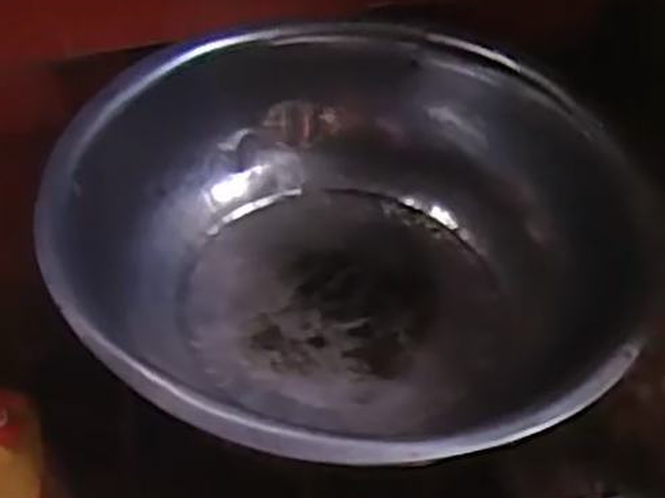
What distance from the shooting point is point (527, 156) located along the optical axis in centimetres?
75.4

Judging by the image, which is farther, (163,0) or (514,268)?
(163,0)

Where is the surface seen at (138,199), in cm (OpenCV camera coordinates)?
(-15.2, -3.8, 70.9)

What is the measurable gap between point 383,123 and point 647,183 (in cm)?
21.0

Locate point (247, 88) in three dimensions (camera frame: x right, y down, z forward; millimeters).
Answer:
(-72, -132, 770)

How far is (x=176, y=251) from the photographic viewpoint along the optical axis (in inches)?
28.60

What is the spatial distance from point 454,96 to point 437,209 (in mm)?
91

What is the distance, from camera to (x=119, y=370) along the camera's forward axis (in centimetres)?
51.7

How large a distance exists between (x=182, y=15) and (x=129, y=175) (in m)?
0.20

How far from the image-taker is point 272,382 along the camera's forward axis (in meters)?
0.67

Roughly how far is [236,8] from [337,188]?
189mm

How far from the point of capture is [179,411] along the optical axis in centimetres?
50.2

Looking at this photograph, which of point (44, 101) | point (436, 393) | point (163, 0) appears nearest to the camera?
point (436, 393)

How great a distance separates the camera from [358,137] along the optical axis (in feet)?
2.57

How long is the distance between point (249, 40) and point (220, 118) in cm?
6.7

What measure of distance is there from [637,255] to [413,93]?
217 mm

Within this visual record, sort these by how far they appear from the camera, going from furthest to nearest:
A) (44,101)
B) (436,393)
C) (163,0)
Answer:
(163,0) → (44,101) → (436,393)

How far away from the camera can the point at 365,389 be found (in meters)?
0.67

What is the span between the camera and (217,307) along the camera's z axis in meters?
0.72

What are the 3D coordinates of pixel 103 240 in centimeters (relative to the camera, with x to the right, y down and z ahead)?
(-16.7, -0.6, 65.4)

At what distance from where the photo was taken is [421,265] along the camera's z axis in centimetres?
75.2
